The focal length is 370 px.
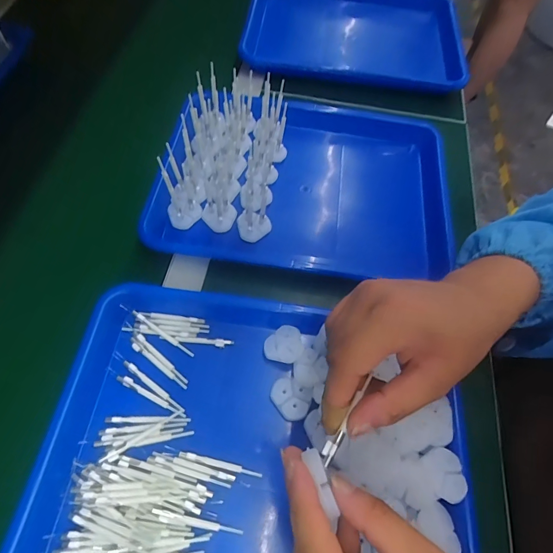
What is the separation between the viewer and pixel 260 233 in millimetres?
408

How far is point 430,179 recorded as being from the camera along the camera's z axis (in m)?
0.492

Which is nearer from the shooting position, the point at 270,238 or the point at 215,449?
the point at 215,449

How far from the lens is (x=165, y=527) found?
27.6 cm

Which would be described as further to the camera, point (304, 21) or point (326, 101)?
point (304, 21)

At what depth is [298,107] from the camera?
1.581ft

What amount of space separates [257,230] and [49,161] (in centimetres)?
62.7

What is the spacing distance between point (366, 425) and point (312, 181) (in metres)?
0.310

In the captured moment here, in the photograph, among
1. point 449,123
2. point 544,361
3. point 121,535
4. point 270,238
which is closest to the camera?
point 121,535

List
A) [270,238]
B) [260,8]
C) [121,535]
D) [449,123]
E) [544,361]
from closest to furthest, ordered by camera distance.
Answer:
1. [121,535]
2. [544,361]
3. [270,238]
4. [449,123]
5. [260,8]

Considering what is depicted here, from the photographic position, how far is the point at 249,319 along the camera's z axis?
357 mm

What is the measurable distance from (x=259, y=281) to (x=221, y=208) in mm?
90

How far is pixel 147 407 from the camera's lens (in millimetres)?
319

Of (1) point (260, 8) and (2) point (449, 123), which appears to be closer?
(2) point (449, 123)

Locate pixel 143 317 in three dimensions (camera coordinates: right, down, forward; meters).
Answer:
(-0.125, 0.038, 0.346)

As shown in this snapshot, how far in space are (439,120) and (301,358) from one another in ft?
1.335

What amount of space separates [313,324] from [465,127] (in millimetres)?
399

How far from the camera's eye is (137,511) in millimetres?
279

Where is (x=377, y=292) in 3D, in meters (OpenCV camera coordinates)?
(0.066, 0.010, 0.240)

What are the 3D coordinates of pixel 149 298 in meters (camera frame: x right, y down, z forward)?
(-0.121, 0.020, 0.351)

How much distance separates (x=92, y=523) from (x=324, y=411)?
19.8 cm

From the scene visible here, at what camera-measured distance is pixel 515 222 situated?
30.9 cm

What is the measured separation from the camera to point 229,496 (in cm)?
29.3
